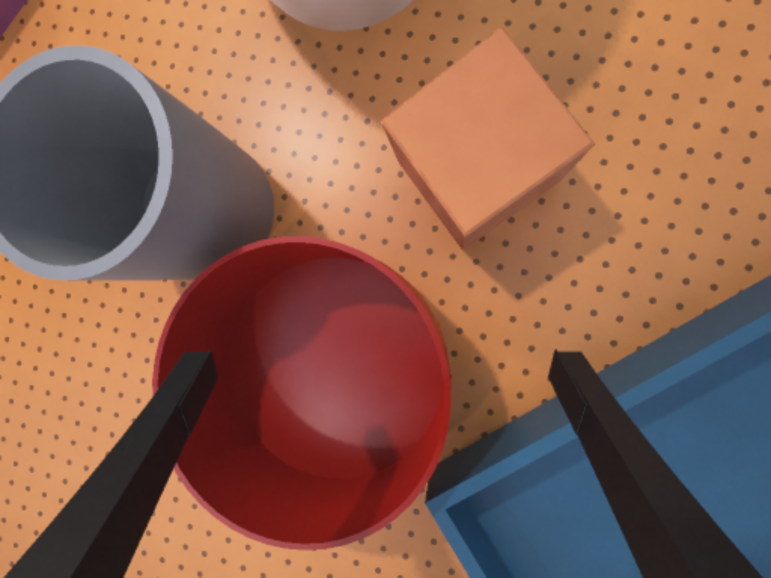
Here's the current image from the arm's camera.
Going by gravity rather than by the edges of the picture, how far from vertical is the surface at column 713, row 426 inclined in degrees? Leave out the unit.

90

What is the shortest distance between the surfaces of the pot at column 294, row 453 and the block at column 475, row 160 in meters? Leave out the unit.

0.025

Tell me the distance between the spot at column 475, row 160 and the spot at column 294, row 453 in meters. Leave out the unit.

0.153

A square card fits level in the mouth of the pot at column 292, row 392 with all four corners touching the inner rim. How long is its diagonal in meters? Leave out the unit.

0.106

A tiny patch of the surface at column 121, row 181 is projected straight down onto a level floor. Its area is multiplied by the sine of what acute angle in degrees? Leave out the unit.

3

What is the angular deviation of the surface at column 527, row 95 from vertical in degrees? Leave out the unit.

90

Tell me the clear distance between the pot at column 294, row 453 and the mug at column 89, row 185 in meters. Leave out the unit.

0.008

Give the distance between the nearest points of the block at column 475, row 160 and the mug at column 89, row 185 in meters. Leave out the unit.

0.061

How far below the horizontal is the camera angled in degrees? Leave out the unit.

81

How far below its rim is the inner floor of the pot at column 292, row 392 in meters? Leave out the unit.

0.049

